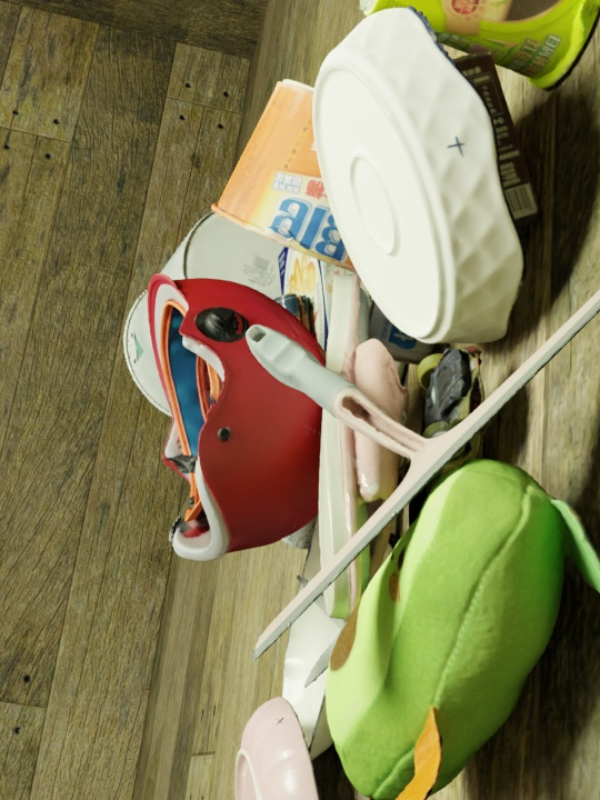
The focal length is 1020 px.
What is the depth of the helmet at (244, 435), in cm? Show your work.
Opposite edges: (228, 280), (256, 548)
Physical size across the line of sight ≈ 21.6 cm
Apparent size = √((256 - 228)² + (548 - 280)²) = 269 px
Depth = focal length × physical size / apparent size = 1020 × 21.6 / 269 = 81.9 cm
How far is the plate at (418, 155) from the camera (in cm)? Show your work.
Opposite edges: (373, 12), (454, 344)
Physical size across the line of sight ≈ 20.4 cm
Apparent size = √((454 - 373)² + (344 - 12)²) = 342 px
Depth = focal length × physical size / apparent size = 1020 × 20.4 / 342 = 60.8 cm
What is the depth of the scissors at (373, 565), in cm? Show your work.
Opposite edges: (386, 528), (310, 685)
Physical size across the line of sight ≈ 12.1 cm
Apparent size = √((386 - 310)² + (685 - 528)²) = 174 px
Depth = focal length × physical size / apparent size = 1020 × 12.1 / 174 = 70.9 cm
